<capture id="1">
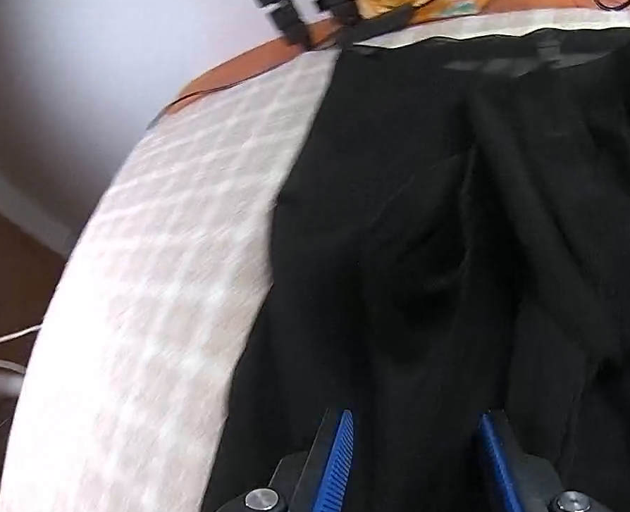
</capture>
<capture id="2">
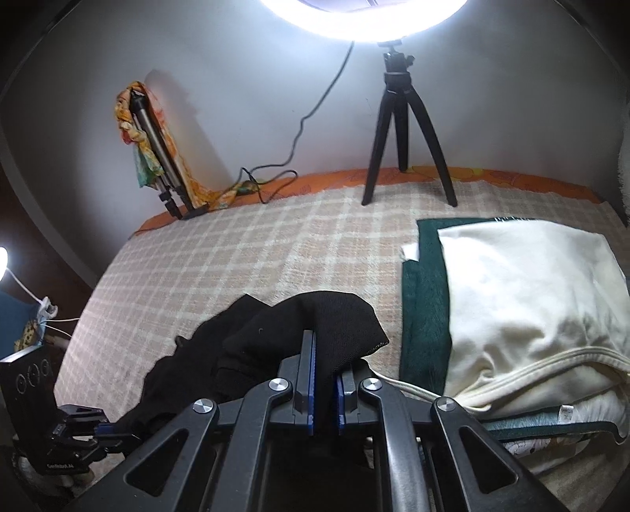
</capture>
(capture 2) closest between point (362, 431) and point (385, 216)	point (362, 431)
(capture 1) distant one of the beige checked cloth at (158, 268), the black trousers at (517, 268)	the beige checked cloth
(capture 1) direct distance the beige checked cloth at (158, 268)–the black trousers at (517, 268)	24 centimetres
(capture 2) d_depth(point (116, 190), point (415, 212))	23 centimetres
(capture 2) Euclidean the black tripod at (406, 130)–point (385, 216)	14 centimetres
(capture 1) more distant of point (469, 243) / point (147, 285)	point (147, 285)
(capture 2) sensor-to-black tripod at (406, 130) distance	29 centimetres
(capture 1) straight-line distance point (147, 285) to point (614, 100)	29 centimetres
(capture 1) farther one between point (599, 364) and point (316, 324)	point (316, 324)
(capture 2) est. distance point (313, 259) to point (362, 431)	24 centimetres
